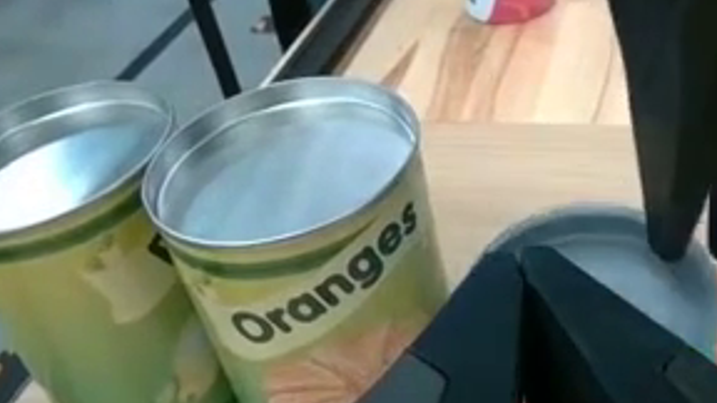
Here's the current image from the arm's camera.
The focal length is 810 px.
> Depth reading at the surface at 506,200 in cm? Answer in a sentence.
That's 32.2 cm.
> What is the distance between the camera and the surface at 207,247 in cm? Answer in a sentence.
I'd estimate 18.3 cm.
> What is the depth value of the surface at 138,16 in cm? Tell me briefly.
Roughly 277.3 cm from the viewpoint.
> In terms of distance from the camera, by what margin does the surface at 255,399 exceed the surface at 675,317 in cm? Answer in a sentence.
The surface at 255,399 is 3.8 cm farther back.
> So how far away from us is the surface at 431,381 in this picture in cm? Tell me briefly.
Depth: 6.9 cm.
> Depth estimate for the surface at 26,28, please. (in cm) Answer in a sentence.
The depth is 288.0 cm.
